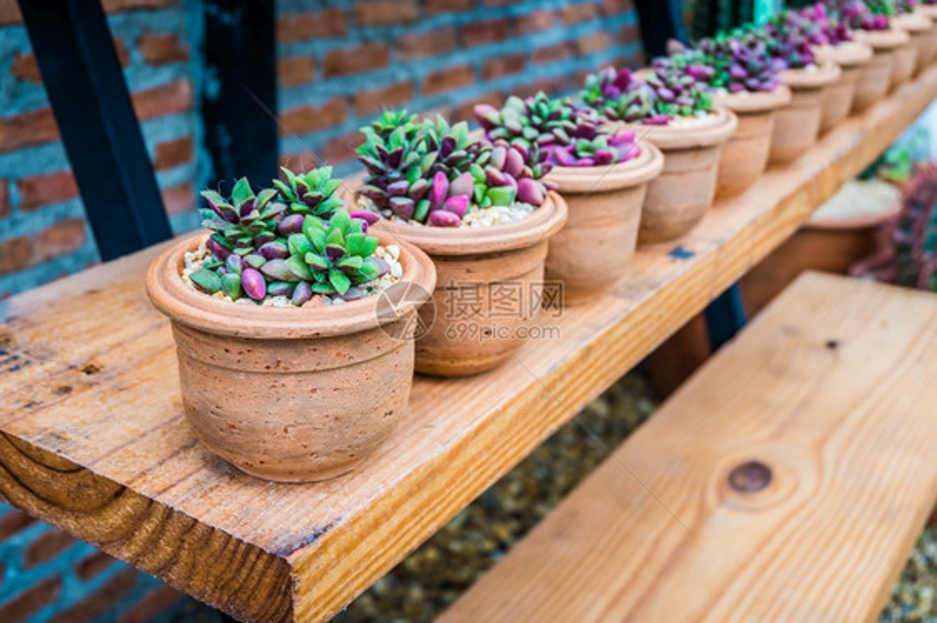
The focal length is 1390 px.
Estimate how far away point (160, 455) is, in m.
0.642
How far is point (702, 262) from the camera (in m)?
0.881
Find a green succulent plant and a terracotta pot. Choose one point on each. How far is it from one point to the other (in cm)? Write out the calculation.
Green succulent plant: at (330, 255), depth ≈ 59.5 cm
Terracotta pot: at (294, 370), depth ≈ 58.8 cm
Gap in the image plane ≈ 5.1 cm
Depth gap = 59.5 - 58.8 = 0.7 cm
Straight-line distance = √(gap in the image plane² + depth gap²) = √(5.1² + 0.7²) = 5.1 cm
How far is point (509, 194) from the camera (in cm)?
69.6
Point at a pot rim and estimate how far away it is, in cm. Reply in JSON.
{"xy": [284, 318], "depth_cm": 57.9}
